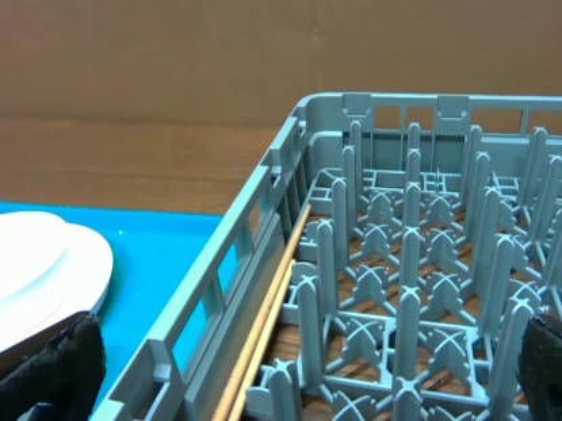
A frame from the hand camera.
If the goal is clearance from the wooden stick at pixel 264,321, is the correct sideways move for the gripper right or left?
Right
Is the Euclidean distance from the gripper fingertips to the tray at pixel 156,240 at most 20 cm? True or false?
False
Taking the tray at pixel 156,240 as the starting point, is the wooden stick at pixel 264,321 up or down in the frame?
Down
